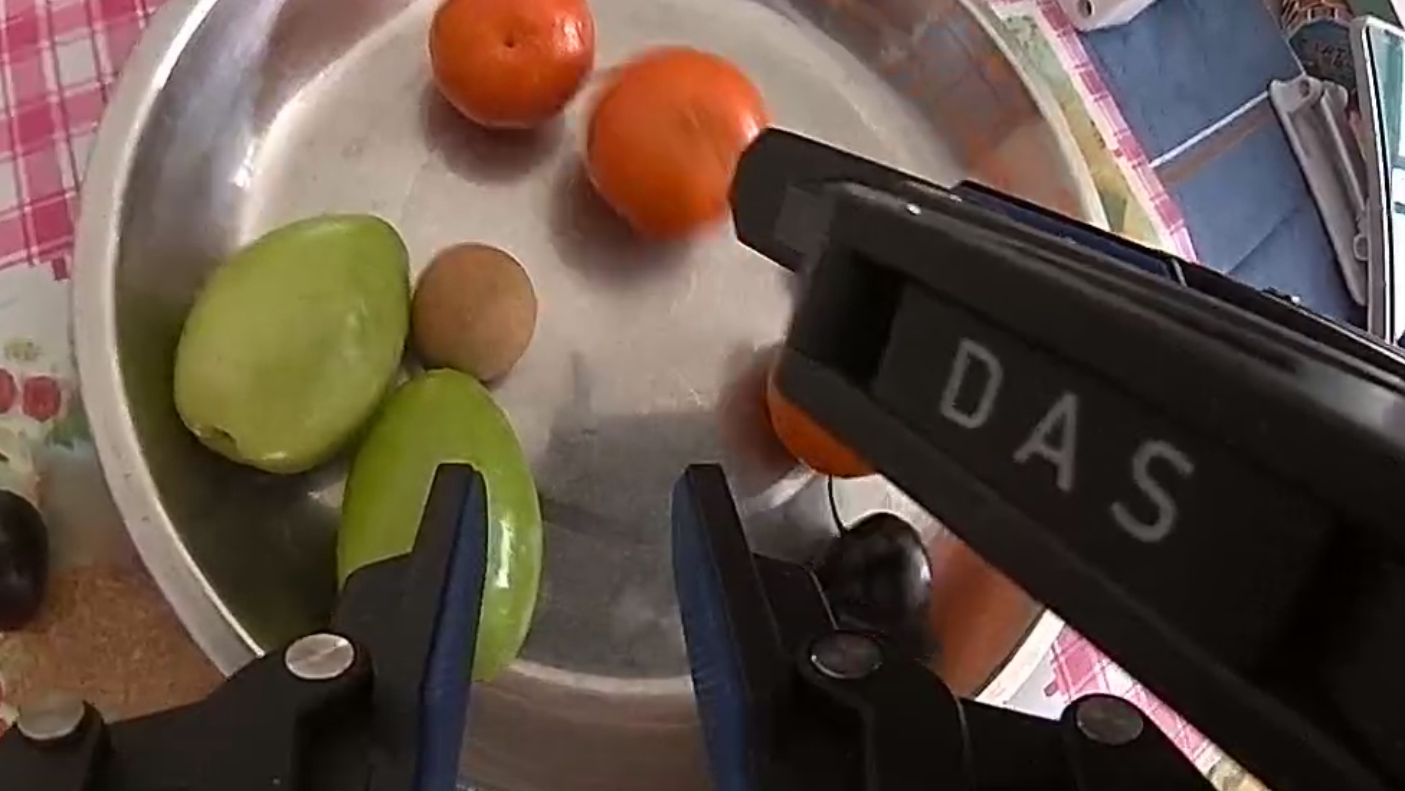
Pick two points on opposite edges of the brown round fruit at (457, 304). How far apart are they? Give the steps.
True size ~ 2.5 cm
Edge pixels: (413, 292), (535, 327)
Size in the image = sqrt((535 - 413)**2 + (327 - 292)**2) = 127 px
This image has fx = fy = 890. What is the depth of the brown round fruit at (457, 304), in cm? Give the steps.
Distance from the camera = focal length * true size / size in the image = 890 * 2.5 / 127 = 17.5 cm
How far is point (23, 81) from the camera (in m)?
0.182
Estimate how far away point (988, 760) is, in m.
0.066
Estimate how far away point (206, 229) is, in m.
0.172
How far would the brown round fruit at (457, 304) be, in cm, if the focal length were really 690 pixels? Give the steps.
Distance from the camera = focal length * true size / size in the image = 690 * 2.5 / 127 = 13.6 cm
